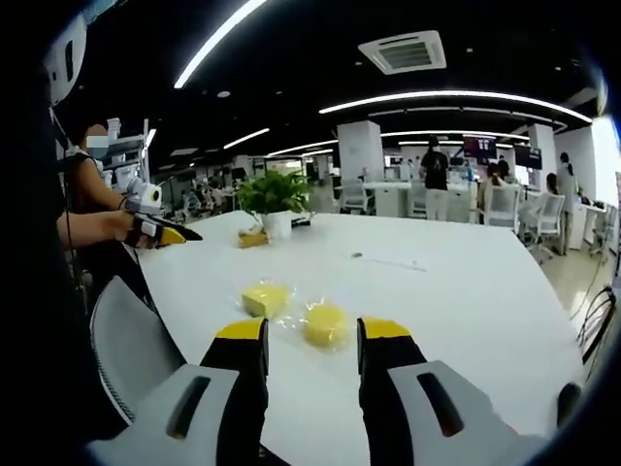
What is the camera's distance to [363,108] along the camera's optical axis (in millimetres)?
4610

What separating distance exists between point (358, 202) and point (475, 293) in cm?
337.5

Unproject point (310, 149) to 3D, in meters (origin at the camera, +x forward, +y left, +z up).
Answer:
(5.582, 0.021, 2.276)

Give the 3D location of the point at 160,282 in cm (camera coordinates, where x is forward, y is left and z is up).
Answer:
(58.9, 55.8, -19.4)

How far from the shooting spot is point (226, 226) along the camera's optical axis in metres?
1.396

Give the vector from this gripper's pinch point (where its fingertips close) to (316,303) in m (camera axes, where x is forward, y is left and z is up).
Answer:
(0.330, -0.001, -0.117)

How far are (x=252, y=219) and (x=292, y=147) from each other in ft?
15.135

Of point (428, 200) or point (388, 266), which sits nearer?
point (388, 266)

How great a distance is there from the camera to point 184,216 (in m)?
4.838

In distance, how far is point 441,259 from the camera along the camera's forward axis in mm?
570

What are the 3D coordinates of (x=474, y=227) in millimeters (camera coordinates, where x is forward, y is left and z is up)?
(803, -832, 9)

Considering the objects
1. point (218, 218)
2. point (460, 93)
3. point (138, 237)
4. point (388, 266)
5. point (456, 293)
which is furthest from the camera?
point (460, 93)

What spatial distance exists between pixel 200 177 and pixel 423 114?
6.745 meters

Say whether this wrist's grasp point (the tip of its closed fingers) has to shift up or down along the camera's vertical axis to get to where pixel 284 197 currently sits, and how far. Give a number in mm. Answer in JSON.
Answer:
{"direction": "up", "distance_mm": 199}

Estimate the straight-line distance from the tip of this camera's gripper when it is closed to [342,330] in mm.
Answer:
241

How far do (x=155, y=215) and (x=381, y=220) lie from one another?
1063mm

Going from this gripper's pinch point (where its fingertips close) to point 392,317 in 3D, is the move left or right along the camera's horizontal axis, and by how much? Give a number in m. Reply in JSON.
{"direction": "right", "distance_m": 0.153}

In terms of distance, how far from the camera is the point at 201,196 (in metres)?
5.229

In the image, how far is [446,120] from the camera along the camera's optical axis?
4608mm

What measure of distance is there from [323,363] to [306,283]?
0.280 m

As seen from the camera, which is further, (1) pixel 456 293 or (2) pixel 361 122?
(2) pixel 361 122

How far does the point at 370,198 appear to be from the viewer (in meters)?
3.527

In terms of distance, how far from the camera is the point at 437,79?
2.367m

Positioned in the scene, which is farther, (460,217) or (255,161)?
(255,161)

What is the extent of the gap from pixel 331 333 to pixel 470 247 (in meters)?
0.656

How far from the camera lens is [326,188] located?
18.701 ft

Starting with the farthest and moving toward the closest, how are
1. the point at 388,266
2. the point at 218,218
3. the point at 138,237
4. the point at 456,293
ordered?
the point at 218,218, the point at 388,266, the point at 456,293, the point at 138,237
